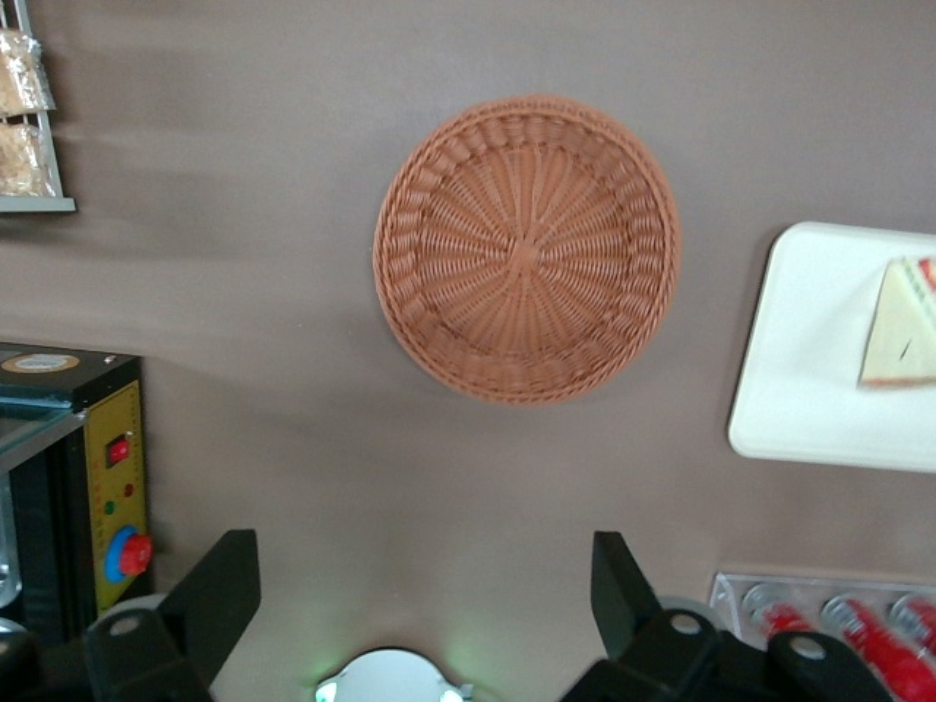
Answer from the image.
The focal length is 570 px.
To bring the jaws onto the basket @ (x=527, y=249) vertically in the wrist view, the gripper should travel 0.09 m up.
Measured sideways from the fingers, the position of the basket @ (x=527, y=249) is 0.07 m to the right.
The fingertips would draw level with the basket @ (x=527, y=249) after a forward move of 0.43 m.
